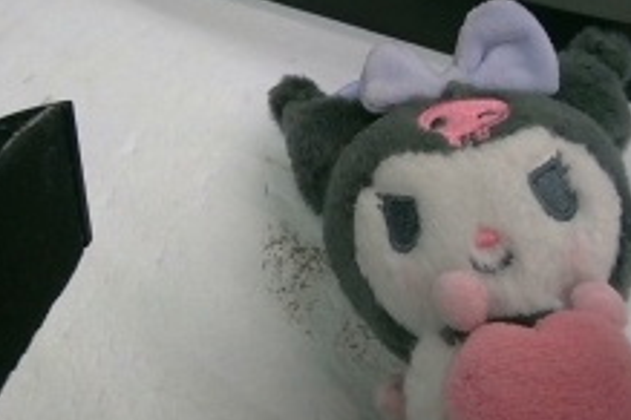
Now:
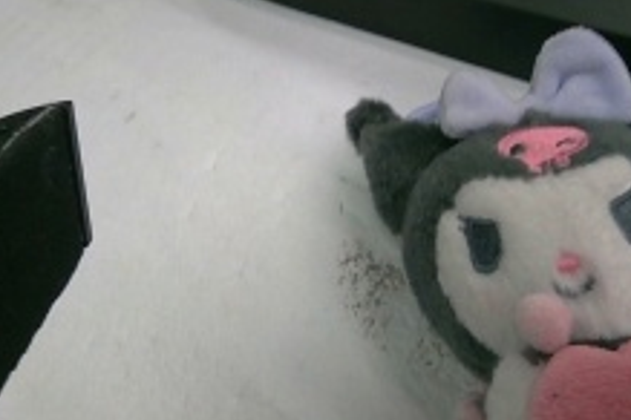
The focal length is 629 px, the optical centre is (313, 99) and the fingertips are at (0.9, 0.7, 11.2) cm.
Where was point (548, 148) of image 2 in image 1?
[469, 120]
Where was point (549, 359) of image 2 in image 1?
[465, 339]
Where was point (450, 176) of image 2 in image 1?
[369, 153]
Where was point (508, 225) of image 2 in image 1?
[426, 202]
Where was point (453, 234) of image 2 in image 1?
[371, 212]
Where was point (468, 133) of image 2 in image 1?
[389, 108]
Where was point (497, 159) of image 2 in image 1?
[416, 134]
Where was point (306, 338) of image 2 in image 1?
[229, 325]
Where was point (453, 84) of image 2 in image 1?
[376, 58]
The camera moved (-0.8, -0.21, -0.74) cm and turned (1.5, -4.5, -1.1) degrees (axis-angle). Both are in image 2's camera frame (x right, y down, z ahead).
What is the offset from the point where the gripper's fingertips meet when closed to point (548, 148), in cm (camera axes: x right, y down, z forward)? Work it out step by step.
Same point in image 1: (469, 120)
Lens distortion: small
Without the rotation = (469, 120) rotated by (-1.5, 4.5, 1.1) degrees = (522, 141)
Disparity in x = 522 - 548 = -26 px
Pixels from centre = 522 - 313 = 209 px
Depth = (focal length * move right - pixels from centre * move ahead) / disparity = (629 * (-0.8) - 209 * (-0.74)) / (-26) = (-503.2 - (-154.66)) / (-26) = -348.54 / (-26) = 13.4 cm
Right of the camera = (x - centre x) * depth / focal length = (548 - 313) * 13.4 / 629 = 5.0 cm
Down from the camera = (y - centre y) * depth / focal length = (148 - 99) * 13.4 / 629 = 1.0 cm
From the fingertips = (right, down, depth) - fingertips = (5.0, 1.0, 13.4) - (0.9, 0.7, 11.2) = (4.1, 0.3, 2.2) cm
Between the fingers? no
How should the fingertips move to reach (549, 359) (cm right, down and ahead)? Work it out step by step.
Same point in image 1: (465, 339)
Lens distortion: small
Without the rotation = (465, 339) rotated by (-1.5, 4.5, 1.1) degrees = (515, 367)
Disparity in x = 515 - 549 = -34 px
Pixels from centre = 515 - 313 = 202 px
Depth = (focal length * move right - pixels from centre * move ahead) / disparity = (629 * (-0.8) - 202 * (-0.74)) / (-34) = (-503.2 - (-149.48)) / (-34) = -353.72 / (-34) = 10.4 cm
Right of the camera = (x - centre x) * depth / focal length = (549 - 313) * 10.4 / 629 = 3.9 cm
Down from the camera = (y - centre y) * depth / focal length = (359 - 99) * 10.4 / 629 = 4.3 cm
From the fingertips = (right, down, depth) - fingertips = (3.9, 4.3, 10.4) - (0.9, 0.7, 11.2) = (3.0, 3.6, -0.8) cm
Between the fingers? no
